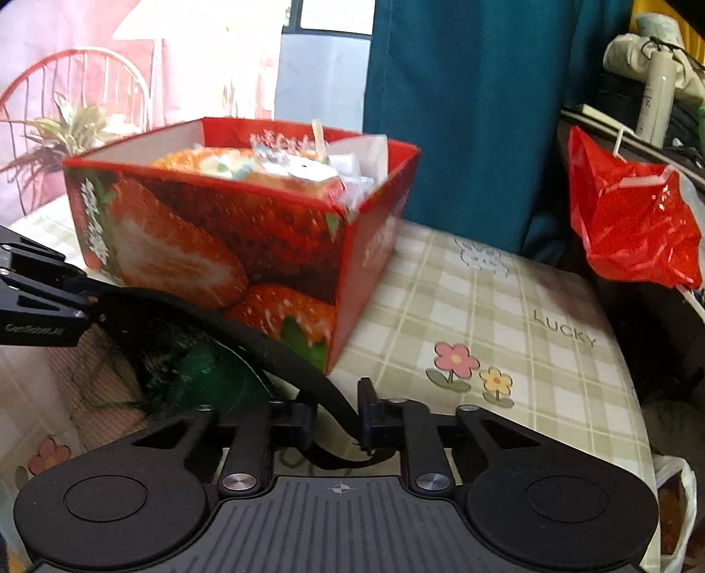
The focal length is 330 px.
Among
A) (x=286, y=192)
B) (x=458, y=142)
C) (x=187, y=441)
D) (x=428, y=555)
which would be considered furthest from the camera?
(x=458, y=142)

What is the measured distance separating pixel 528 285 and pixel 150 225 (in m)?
0.43

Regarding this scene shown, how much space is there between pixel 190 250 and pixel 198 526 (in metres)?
0.19

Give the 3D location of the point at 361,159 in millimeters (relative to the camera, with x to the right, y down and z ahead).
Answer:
(25, -158, 324)

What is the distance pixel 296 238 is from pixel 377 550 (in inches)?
5.90

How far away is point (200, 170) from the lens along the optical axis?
0.928 ft

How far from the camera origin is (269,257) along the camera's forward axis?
7.15 inches

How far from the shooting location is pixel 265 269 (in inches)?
7.43

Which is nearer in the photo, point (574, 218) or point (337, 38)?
point (574, 218)

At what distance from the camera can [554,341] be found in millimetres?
294

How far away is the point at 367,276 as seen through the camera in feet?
0.81

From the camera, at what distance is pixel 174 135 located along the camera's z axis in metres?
0.35

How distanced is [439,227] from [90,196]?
1.556 ft

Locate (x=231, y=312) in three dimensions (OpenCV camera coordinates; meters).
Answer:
(-0.075, 0.003, 0.223)

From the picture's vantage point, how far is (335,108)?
5.799ft

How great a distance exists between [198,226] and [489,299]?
303 mm

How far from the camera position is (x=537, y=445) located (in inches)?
2.53

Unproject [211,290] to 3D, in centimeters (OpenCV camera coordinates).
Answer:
(-8.8, -1.2, 21.8)

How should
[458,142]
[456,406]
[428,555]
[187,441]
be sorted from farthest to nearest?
[458,142] > [456,406] > [187,441] > [428,555]

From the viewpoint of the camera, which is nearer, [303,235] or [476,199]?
[303,235]

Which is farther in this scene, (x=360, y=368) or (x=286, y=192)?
(x=360, y=368)

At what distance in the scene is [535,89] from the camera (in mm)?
294

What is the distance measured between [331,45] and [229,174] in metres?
1.91
